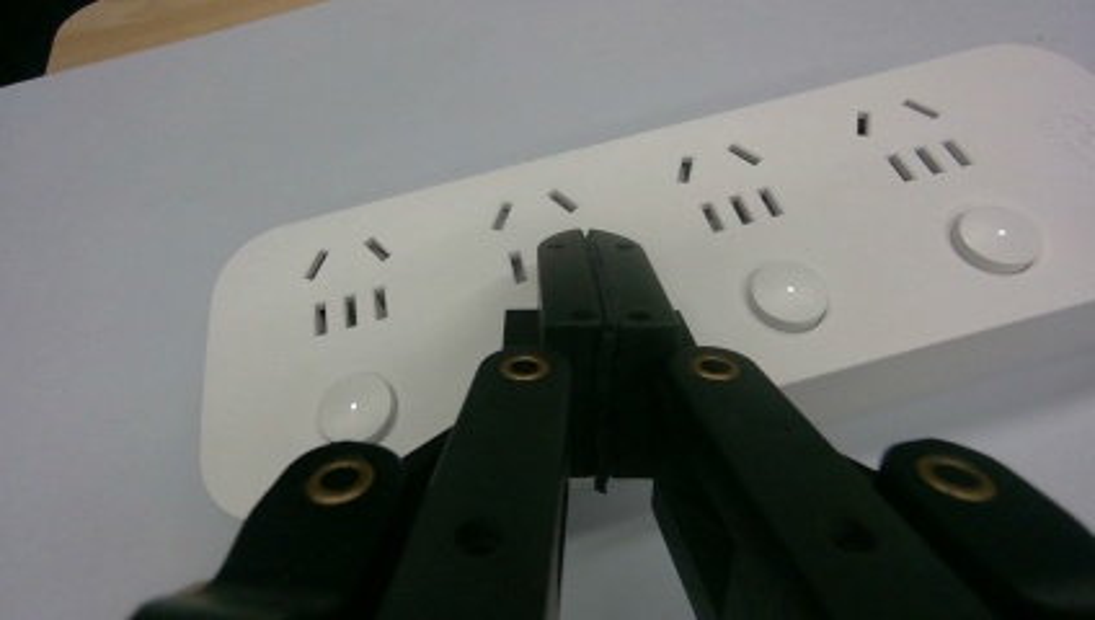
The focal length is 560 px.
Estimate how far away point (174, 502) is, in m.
0.133
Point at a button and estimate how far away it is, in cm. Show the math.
Location: (786, 295)
Opposite edges: (747, 297), (827, 297)
Size in the image = 827 - 747 = 80 px
True size: about 1.5 cm
Distance from the camera = focal length * true size / size in the image = 560 * 1.5 / 80 = 10.5 cm
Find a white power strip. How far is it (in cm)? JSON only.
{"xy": [672, 246], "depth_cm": 11.5}
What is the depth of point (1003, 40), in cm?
18.3
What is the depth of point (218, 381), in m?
0.110
